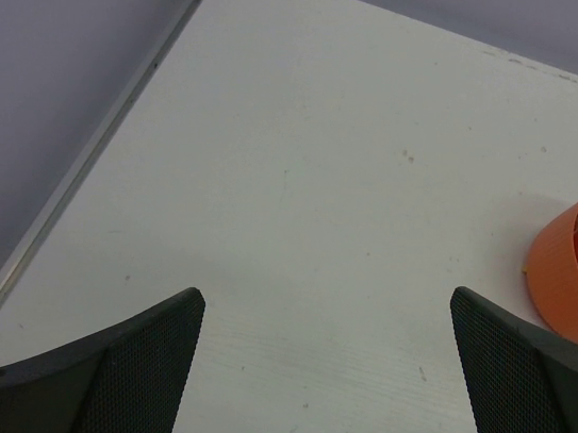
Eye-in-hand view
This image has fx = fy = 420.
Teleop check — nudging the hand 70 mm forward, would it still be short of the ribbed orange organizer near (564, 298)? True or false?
True
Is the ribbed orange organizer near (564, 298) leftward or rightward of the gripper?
Pretty sure it's right.
